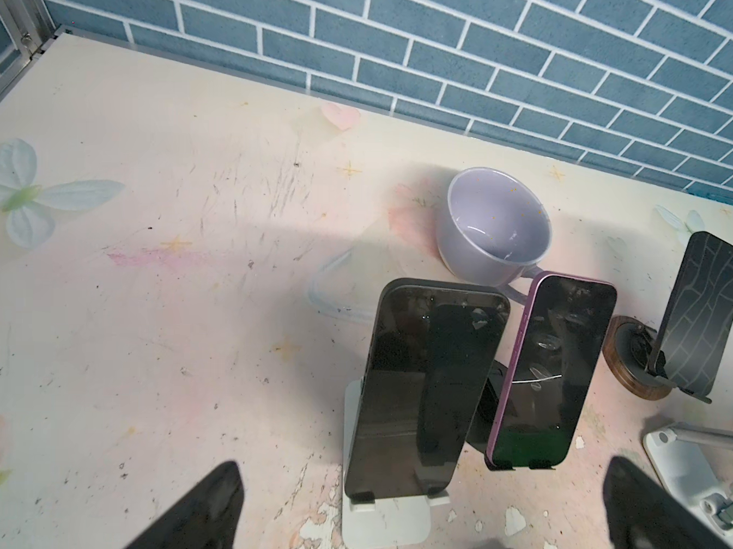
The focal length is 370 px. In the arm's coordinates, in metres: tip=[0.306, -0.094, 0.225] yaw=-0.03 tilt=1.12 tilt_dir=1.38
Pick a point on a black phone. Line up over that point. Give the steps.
Black phone: at (432, 386)
Spot straight below the gripper: (317, 522)
Gap right in the image ≈ 0.040 m
Gap up in the image ≈ 0.055 m
Image right, in the arm's axes = (cos(yaw), sin(yaw)) = (cos(-0.03), sin(-0.03)) = (1.000, -0.030)
Image up, in the arm's axes = (-sin(yaw), cos(yaw)) = (0.030, 1.000)
Move = gap right × image right + gap up × image up = 0.040 × (1.000, -0.030) + 0.055 × (0.030, 1.000) = (0.042, 0.054) m
Goal = tip + move = (0.306, -0.094) + (0.042, 0.054) = (0.348, -0.040) m
Length of the move = √(0.042² + 0.054²) = 0.068 m
Lined up before the move (within 0.02 m)? 0.068 ≥ 0.02, so no
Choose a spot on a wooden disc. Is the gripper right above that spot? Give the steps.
Wooden disc: at (631, 359)
Spot straight below the gripper: (317, 522)
Gap right in the image ≈ 0.323 m
Gap up in the image ≈ 0.145 m
Image right, in the arm's axes = (cos(yaw), sin(yaw)) = (cos(-0.03), sin(-0.03)) = (1.000, -0.030)
Image up, in the arm's axes = (-sin(yaw), cos(yaw)) = (0.030, 1.000)
Move = gap right × image right + gap up × image up = 0.323 × (1.000, -0.030) + 0.145 × (0.030, 1.000) = (0.327, 0.135) m
Goal = tip + move = (0.306, -0.094) + (0.327, 0.135) = (0.633, 0.041) m
Length of the move = √(0.327² + 0.135²) = 0.354 m
Lined up (within 0.02 m)? 0.354 ≥ 0.02, so no
